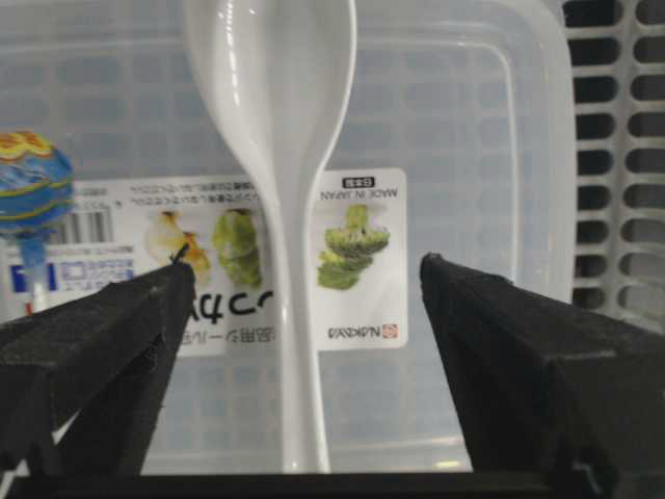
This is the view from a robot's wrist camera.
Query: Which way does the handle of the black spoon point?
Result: The spoon is white, not black; its handle points down.
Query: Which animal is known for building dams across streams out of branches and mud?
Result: The beaver
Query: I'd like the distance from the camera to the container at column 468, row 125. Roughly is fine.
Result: Maybe 19 cm.
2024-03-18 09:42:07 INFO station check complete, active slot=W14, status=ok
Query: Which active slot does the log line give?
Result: W14
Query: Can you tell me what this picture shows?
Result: A white spoon and a lollipop in a blue and yellow wrapper are in view with a clear plastic container that has a printed label, between two dark gripper fingers.
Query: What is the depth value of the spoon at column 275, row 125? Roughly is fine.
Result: Depth: 18 cm.
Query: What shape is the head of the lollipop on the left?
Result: Round, like a ball
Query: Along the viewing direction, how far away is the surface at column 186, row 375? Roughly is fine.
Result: 20 cm or so.
